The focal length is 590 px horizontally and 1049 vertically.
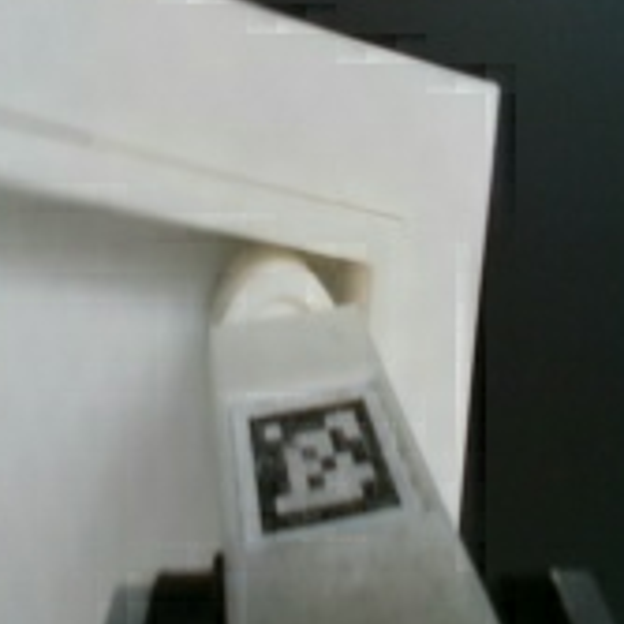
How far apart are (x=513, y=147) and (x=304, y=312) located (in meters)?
0.073

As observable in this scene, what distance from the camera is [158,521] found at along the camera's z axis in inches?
6.08

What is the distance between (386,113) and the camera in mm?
129

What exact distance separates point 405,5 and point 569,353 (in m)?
0.077

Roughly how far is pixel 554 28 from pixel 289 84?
0.085 meters

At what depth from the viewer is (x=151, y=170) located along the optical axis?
0.396 ft

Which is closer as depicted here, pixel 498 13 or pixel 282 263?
pixel 282 263

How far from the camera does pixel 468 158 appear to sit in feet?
0.438

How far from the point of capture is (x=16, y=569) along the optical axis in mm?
149

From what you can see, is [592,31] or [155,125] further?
[592,31]

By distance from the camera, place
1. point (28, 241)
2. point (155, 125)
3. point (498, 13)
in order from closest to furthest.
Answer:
point (155, 125), point (28, 241), point (498, 13)

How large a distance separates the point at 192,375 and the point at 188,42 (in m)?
0.052

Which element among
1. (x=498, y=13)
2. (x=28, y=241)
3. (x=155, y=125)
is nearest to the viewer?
(x=155, y=125)

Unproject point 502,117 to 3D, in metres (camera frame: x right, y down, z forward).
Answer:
(0.053, -0.031, 0.165)

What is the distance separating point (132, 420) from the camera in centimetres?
15.0

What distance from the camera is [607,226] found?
0.571ft

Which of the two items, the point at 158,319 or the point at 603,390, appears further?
the point at 603,390

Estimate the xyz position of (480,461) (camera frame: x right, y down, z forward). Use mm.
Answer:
(50, 25, 174)

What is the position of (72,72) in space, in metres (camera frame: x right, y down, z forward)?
(-0.047, -0.026, 0.116)

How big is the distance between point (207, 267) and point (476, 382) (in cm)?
7.9

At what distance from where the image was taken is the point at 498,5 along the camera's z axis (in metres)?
0.162

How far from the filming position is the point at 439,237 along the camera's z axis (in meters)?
0.134

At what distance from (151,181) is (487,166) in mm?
74
